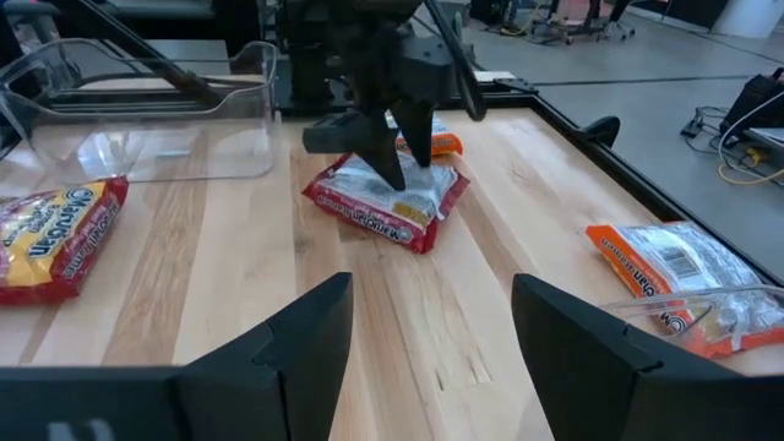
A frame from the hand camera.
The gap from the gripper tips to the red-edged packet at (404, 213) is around two hundred sixty-two millimetres.
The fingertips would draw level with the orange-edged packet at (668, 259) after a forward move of two hundred fifteen millimetres.
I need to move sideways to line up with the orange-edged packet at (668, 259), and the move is two hundred twenty-four millimetres to the right.
